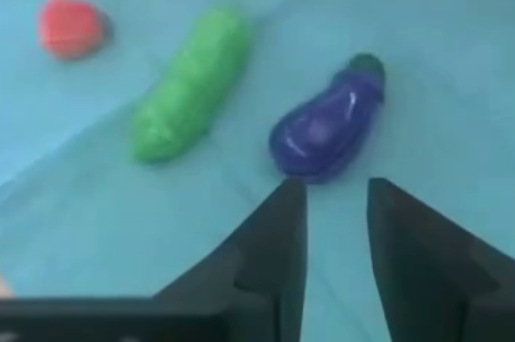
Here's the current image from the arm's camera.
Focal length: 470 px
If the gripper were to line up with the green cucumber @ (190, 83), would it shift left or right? Left.
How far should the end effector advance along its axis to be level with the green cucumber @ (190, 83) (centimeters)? About 11.7 centimeters.
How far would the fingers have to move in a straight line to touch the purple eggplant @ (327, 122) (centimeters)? About 10.2 centimeters.
